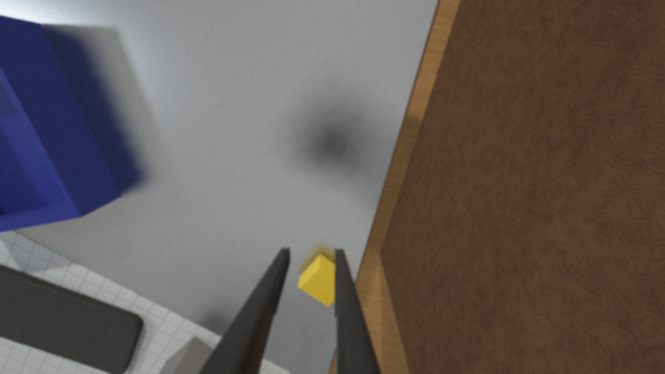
Operator: Depth estimate for the phone seen at 67,322, please. (Unit: millimetres) Answer in JSON.
Robot: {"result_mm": 245}
Operator: What's the distance to the block seen at 319,281 from the camera position (millimetres)? Answer in JSON.
Robot: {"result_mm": 217}
Operator: Is point 601,25 or point 249,213 the nearer one? Answer in JSON.
Robot: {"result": "point 249,213"}
Operator: Which object lies further away from the lens, point 245,111 or point 88,359? Answer in JSON.
Robot: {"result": "point 88,359"}
Operator: How far off is point 177,216 from whoever took this picture (millimetres)? Answer in JSON.
Robot: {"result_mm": 219}
Operator: What's the 3D distance point 177,216 to the phone seen at 67,322 (millimetres)? Answer in JSON.
Robot: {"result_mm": 145}
